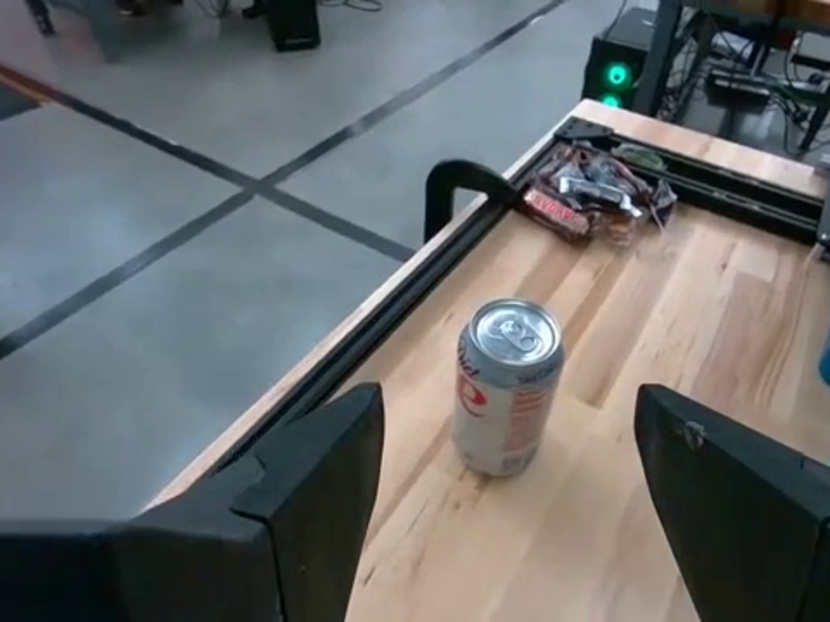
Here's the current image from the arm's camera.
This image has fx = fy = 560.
How wide is the can, for grasping purposes? Report lengths in centimeters. 6.0 cm
How far is the can from where the picture was taken? Report lengths in centimeters. 32.8 cm
